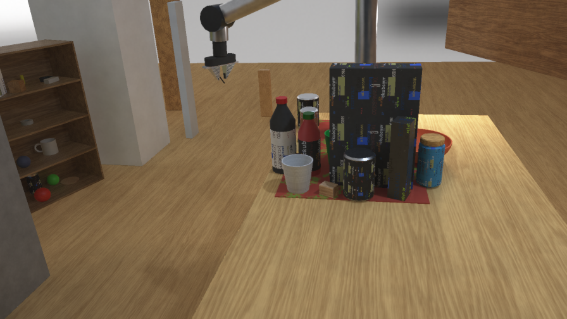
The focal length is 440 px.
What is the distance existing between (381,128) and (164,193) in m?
1.734

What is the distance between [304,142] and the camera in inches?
44.64

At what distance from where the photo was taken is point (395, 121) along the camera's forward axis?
0.965 metres

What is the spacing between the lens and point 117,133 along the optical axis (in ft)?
9.142

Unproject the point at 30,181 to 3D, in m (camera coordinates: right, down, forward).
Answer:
(-1.427, 0.127, 2.486)

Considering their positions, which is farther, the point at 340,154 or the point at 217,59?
the point at 217,59

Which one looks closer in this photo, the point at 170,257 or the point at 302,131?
the point at 302,131

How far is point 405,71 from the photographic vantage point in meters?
0.967

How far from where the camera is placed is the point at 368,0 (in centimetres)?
117.0

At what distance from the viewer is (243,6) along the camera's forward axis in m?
1.316

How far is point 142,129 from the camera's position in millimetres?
2834

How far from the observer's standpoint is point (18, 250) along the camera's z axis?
1660 millimetres

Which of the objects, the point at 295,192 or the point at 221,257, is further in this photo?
the point at 221,257

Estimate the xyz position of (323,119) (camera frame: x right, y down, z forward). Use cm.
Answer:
(14.3, -14.3, 159.6)

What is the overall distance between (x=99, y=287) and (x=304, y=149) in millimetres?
1136

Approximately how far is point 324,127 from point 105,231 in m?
1.271

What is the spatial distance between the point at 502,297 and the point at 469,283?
0.178 ft
